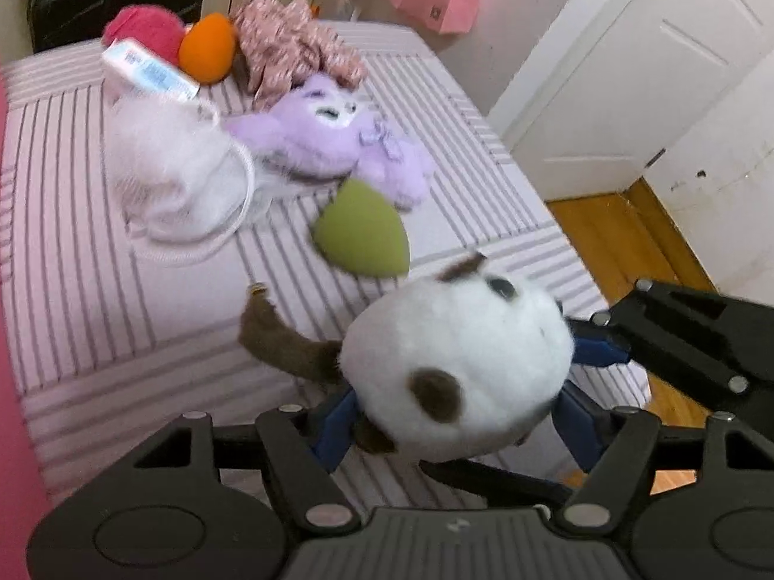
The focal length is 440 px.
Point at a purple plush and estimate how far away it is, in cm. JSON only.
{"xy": [344, 148], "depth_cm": 20.9}
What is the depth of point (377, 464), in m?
0.175
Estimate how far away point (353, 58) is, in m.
0.256
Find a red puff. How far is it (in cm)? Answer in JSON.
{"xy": [144, 32], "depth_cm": 17.7}
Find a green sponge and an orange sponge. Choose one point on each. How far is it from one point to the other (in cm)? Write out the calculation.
Green sponge: pixel (363, 238), depth ≈ 19.9 cm
Orange sponge: pixel (209, 48), depth ≈ 20.4 cm
Difference across the image ≈ 15.9 cm
Depth difference = 20.4 − 19.9 = 0.5 cm
Straight-line distance = √(difference across the image² + depth difference²) = √(15.9² + 0.5²) = 15.9 cm
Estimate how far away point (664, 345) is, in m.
0.151
